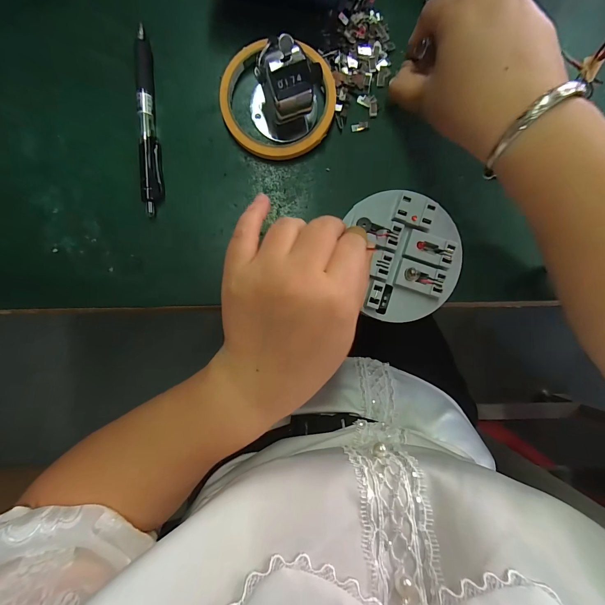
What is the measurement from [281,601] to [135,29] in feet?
1.25

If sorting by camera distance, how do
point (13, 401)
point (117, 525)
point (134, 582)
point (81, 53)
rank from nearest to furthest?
point (134, 582), point (117, 525), point (81, 53), point (13, 401)

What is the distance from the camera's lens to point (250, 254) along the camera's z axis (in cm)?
18.3

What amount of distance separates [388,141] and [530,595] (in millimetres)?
293

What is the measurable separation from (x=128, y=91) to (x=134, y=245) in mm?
118

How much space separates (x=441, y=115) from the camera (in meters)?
0.21

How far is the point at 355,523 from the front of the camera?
0.17m

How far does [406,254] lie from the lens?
24.6 cm

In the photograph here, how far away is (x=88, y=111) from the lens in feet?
0.82

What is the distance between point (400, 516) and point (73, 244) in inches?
11.63

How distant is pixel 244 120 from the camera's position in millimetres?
258

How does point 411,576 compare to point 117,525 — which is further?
point 117,525

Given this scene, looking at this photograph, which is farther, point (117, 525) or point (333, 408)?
point (333, 408)

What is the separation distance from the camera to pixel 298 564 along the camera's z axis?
15.1cm

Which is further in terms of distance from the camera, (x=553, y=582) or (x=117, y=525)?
(x=117, y=525)

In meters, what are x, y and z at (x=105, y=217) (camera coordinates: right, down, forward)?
(-0.155, -0.067, 0.246)

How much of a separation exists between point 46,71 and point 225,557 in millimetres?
366

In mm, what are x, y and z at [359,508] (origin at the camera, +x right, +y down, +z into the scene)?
(32, 116, 176)

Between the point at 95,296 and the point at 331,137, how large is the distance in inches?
9.17

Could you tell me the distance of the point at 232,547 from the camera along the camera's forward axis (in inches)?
6.08

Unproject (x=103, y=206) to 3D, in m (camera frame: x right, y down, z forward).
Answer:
(-0.156, -0.075, 0.245)

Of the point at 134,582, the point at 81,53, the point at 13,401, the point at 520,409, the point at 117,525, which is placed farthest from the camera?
the point at 13,401

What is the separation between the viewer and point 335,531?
0.539 feet
